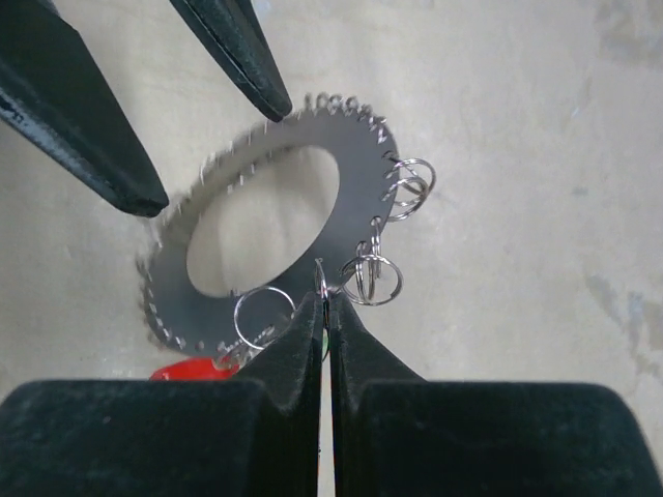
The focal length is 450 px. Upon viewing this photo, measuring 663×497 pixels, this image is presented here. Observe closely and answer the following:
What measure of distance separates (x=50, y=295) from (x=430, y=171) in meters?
0.23

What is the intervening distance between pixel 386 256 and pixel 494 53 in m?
0.15

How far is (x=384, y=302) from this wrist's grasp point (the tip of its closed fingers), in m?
0.11

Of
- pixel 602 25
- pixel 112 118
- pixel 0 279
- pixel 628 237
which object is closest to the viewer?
pixel 112 118

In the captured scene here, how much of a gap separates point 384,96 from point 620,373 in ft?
0.71

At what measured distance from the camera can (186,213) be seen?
0.26 m

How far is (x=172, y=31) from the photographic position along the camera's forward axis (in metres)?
0.27

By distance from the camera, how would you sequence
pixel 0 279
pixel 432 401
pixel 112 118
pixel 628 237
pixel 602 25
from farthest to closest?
pixel 602 25 → pixel 628 237 → pixel 0 279 → pixel 112 118 → pixel 432 401

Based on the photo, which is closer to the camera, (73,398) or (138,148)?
(73,398)

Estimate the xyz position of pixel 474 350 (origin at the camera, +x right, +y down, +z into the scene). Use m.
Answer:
(0.082, 0.058, 0.256)

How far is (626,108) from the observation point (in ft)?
0.96

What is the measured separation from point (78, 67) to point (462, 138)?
0.23 metres

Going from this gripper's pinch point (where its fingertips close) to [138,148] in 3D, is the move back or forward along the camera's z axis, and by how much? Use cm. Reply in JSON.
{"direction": "back", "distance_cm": 4.8}

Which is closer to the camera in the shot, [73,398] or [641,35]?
[73,398]

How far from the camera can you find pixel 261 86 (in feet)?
0.27

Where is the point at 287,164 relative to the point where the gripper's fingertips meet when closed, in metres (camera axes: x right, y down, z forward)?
(-0.024, -0.067, 0.116)

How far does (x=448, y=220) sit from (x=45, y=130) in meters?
0.22

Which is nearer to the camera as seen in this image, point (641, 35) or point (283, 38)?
point (283, 38)

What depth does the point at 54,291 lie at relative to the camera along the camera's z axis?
0.792ft

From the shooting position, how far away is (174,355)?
0.24 metres

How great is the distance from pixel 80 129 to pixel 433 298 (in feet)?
0.69

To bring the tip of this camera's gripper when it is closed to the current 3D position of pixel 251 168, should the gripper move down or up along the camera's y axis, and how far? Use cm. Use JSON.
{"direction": "up", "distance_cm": 6.4}

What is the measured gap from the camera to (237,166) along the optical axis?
0.862 feet

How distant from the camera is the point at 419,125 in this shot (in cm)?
27.7

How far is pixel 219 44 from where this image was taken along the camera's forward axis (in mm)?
79

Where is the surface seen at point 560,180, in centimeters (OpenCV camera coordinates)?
(14.3, -4.2, 27.9)

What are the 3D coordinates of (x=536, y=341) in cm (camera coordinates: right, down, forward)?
(11.9, 5.4, 26.0)
